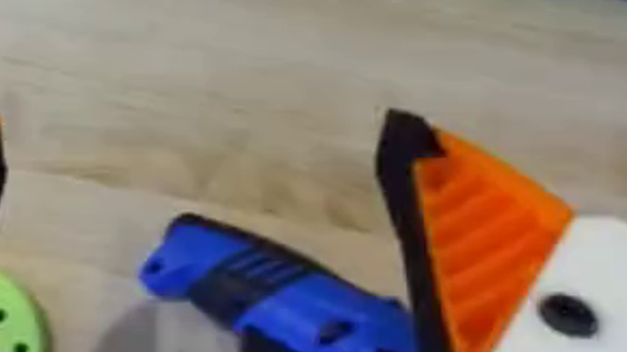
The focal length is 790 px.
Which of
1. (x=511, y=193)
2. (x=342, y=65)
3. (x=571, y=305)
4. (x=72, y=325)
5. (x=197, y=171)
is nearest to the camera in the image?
(x=571, y=305)

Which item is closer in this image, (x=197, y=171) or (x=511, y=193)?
(x=511, y=193)

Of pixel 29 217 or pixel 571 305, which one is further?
pixel 29 217

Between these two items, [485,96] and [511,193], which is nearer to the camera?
[511,193]

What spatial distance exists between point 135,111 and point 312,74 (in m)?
0.102

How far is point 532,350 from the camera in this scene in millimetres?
138

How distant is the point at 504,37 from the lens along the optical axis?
1.579ft

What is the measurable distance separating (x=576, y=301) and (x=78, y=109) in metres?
0.325

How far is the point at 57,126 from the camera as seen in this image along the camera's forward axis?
41.2 centimetres

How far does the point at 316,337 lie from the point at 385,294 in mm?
64

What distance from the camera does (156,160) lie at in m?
0.414

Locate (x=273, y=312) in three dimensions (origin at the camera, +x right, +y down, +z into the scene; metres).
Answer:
(-0.018, 0.060, 0.356)

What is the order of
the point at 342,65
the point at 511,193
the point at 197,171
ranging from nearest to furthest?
the point at 511,193 → the point at 197,171 → the point at 342,65

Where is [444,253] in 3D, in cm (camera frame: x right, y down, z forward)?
(2.5, 1.5, 16.7)

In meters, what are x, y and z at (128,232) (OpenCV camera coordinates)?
(-0.094, 0.029, 0.397)

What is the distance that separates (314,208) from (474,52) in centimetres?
13.8

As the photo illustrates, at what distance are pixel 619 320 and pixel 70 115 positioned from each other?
33.0cm

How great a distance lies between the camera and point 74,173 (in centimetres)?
40.4

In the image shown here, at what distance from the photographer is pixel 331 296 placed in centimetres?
36.2

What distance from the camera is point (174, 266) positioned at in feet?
1.178

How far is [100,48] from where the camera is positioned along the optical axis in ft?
1.429

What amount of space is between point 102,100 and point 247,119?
3.18 inches

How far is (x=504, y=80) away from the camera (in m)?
0.468
